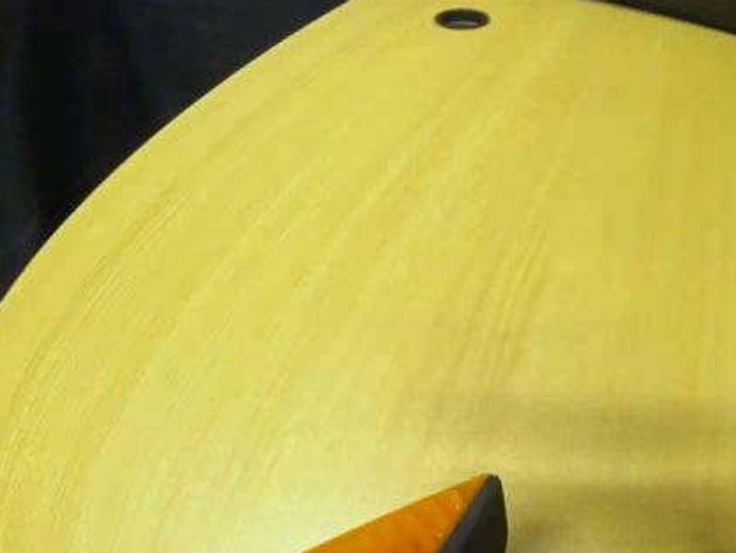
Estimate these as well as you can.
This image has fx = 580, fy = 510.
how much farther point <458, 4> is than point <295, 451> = 29.7cm
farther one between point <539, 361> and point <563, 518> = point <539, 361>
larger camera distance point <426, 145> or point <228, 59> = point <228, 59>
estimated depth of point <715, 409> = 22.0cm
